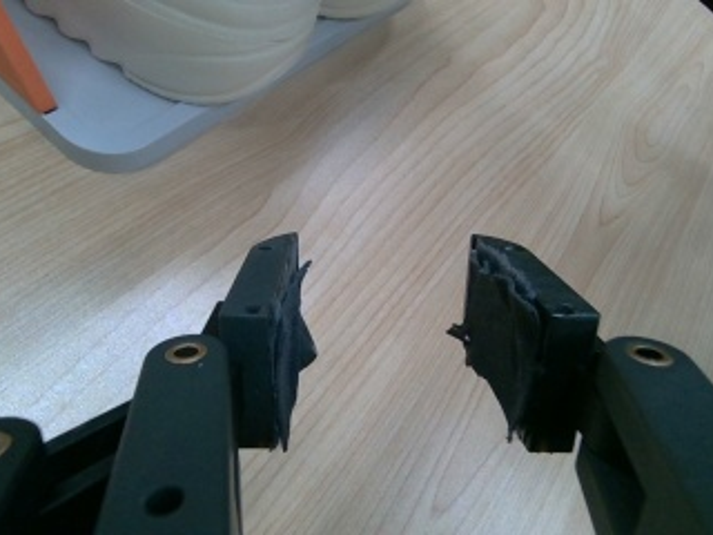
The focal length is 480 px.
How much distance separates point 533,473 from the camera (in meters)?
0.19

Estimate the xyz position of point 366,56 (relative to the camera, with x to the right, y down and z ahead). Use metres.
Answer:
(0.005, -0.116, 0.265)

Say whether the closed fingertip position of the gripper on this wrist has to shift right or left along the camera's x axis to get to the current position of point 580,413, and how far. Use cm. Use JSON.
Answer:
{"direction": "right", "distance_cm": 3.2}

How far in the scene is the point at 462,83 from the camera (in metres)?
0.28

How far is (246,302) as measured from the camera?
3.11 inches

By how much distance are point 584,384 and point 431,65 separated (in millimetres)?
244

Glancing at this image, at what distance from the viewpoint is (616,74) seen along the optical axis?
1.174ft

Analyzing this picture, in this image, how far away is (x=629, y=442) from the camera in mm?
65

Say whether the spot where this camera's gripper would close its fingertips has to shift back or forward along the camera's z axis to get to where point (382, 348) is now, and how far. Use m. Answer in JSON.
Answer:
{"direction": "forward", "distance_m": 0.079}

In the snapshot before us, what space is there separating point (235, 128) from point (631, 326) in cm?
21.8

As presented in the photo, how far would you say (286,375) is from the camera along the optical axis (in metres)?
0.09

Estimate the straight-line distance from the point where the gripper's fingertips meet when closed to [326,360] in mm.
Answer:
76

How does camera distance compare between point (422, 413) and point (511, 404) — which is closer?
point (511, 404)

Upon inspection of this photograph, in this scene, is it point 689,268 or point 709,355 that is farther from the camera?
point 689,268

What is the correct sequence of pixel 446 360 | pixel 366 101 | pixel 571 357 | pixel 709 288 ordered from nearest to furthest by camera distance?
pixel 571 357
pixel 446 360
pixel 366 101
pixel 709 288

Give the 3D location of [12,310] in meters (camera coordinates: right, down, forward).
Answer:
(-0.110, 0.014, 0.148)

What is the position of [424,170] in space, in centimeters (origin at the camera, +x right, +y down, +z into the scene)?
(3.4, -4.9, 24.3)

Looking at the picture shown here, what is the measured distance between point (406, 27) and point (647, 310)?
0.686 ft

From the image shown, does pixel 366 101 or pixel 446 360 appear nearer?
pixel 446 360

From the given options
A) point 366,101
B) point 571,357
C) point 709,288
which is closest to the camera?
point 571,357

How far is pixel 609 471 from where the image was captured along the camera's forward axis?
0.243 ft

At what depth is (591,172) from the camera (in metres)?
0.29

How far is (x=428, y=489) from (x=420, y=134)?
169mm

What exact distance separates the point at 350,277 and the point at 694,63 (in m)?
0.40

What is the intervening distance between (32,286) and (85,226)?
28mm

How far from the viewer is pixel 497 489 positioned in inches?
7.28

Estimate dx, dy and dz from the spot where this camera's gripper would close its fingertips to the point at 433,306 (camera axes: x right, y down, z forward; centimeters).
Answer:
(2.7, 1.0, 9.7)
